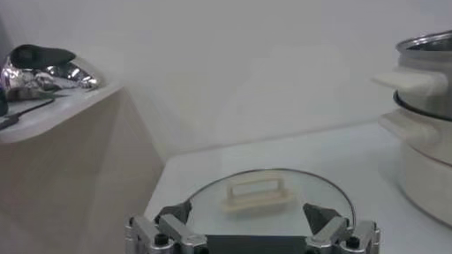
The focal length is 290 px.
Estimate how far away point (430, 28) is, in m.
0.646
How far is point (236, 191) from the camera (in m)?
0.459
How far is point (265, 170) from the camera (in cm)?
58.7
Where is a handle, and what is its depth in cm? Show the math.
Pixel: (416, 82)
Endpoints: (374, 76), (446, 86)
Span in the image = √((446 − 374)² + (86 − 76)²) = 73 px
Physical span ≈ 8.0 cm
Depth = focal length × physical span / span in the image = 290 × 8.0 / 73 = 31.8 cm
